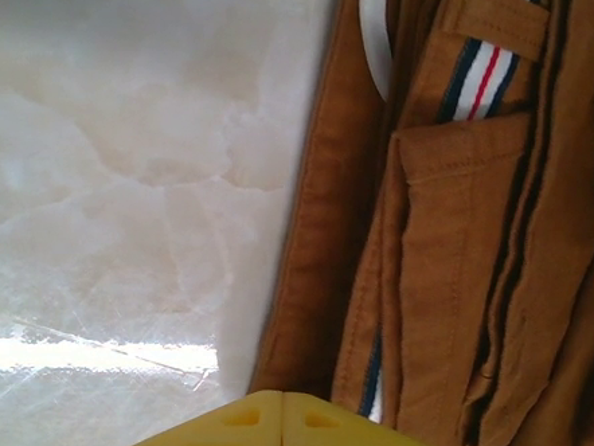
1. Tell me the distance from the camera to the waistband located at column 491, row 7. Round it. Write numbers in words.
fourteen centimetres
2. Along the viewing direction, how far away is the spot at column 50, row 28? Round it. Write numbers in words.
twelve centimetres
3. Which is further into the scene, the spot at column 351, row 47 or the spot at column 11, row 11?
the spot at column 351, row 47
